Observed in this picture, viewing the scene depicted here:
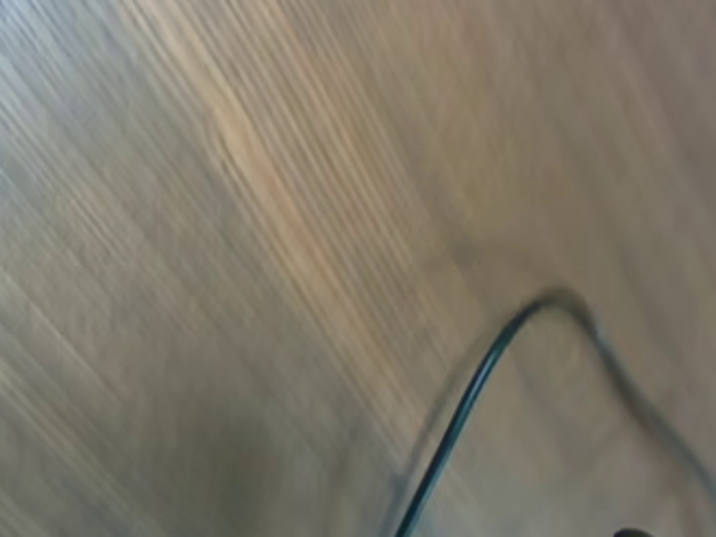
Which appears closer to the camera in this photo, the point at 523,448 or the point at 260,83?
the point at 260,83

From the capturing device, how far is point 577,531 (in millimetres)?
248

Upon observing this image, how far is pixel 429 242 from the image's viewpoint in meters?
0.212

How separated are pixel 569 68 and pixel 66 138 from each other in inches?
6.02

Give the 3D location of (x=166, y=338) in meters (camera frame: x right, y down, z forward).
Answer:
(-0.050, 0.018, 0.177)

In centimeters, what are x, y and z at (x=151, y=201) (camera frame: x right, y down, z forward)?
(-5.2, -1.7, 17.4)

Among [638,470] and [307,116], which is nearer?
[307,116]

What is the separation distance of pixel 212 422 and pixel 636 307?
15.1 centimetres

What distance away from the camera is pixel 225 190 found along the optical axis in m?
0.182

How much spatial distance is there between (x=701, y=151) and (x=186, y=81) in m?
0.181

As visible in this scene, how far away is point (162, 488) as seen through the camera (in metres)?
0.179

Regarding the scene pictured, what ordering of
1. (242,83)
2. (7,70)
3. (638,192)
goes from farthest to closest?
(638,192) > (242,83) > (7,70)

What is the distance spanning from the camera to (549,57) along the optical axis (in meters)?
0.227

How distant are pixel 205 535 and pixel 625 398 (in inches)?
5.97

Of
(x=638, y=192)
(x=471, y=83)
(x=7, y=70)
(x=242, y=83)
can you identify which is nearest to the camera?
(x=7, y=70)

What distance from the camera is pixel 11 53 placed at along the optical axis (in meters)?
0.157

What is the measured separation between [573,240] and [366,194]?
0.250ft

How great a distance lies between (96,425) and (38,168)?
0.065 meters

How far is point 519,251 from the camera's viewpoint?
0.227 meters

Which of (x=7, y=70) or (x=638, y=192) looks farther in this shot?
(x=638, y=192)

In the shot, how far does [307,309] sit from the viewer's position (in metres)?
0.195

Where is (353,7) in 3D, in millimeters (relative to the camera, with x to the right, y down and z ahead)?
(-2, -70, 196)

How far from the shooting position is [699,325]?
26.7 centimetres
